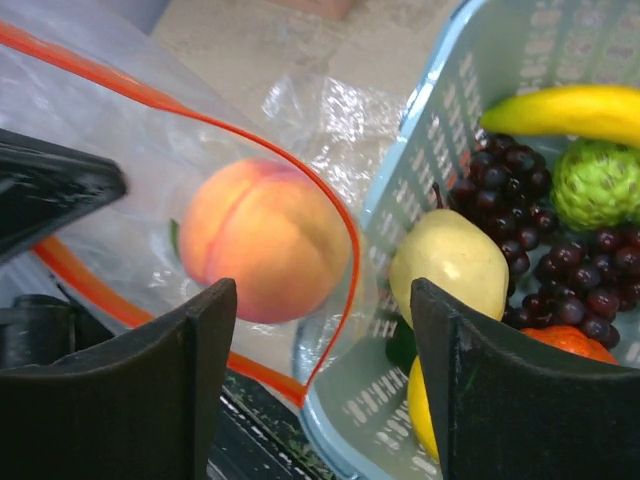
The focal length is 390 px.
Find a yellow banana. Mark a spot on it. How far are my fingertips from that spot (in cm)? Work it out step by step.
Where the fingertips would meet: at (323, 287), depth ≈ 15.0 cm
Yellow banana: at (601, 112), depth ≈ 24.1 cm
Forward = object depth − fingertip depth = 24.1 − 15.0 = 9.1 cm
Right of the fingertips ≈ 17.2 cm
Down from the fingertips ≈ -9.8 cm
Total distance = √(forward² + right² + down²) = √(9.1² + 17.2² + (-9.8)²) = 21.8 cm
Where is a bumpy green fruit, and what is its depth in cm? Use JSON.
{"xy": [596, 174], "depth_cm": 25.9}
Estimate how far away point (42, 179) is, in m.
0.14
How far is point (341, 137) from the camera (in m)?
0.42
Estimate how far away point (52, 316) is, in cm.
36.4
